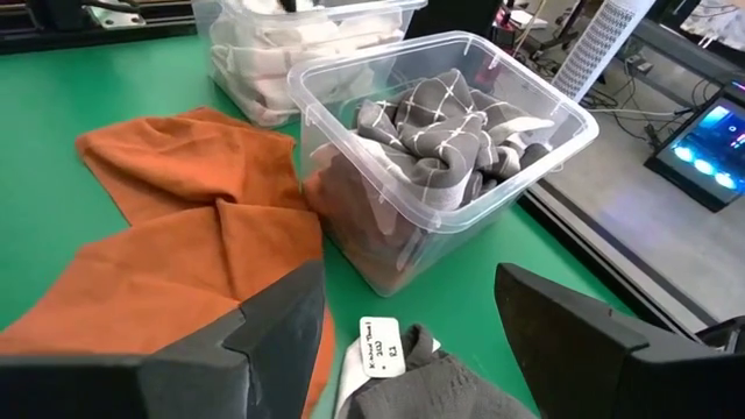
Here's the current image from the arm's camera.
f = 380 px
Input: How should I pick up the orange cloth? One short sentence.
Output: Pinch a raised fold and lift slowly so it doesn't drag on anything nearby.
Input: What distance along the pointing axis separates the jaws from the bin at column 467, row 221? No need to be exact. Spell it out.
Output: twelve centimetres
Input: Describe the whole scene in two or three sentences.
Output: Two clear plastic containers filled with fabric sit on a green work surface, the nearer one holding grey checked cloth. An orange cloth lies to the left, and a dark grey cloth with a white handwritten tag is between the open gripper fingers. Cables and a lit screen are visible in the background on the right.
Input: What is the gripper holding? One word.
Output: Nothing
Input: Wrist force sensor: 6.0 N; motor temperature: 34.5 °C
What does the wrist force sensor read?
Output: 6.0 N
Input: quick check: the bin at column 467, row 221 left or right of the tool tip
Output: right
